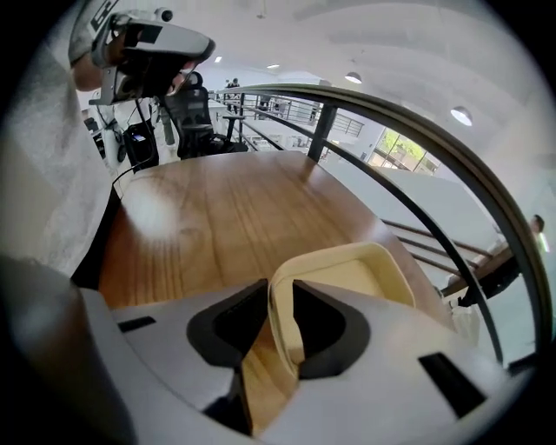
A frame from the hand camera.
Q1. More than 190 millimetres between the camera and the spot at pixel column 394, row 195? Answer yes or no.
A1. Yes.

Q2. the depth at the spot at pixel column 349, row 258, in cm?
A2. 16.8 centimetres.

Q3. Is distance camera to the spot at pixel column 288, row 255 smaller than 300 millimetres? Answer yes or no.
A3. Yes.

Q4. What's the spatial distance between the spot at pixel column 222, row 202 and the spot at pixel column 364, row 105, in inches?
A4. 20.6 inches.

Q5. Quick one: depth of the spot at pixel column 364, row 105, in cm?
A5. 31.0 centimetres.

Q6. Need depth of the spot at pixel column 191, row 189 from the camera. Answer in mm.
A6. 243 millimetres.

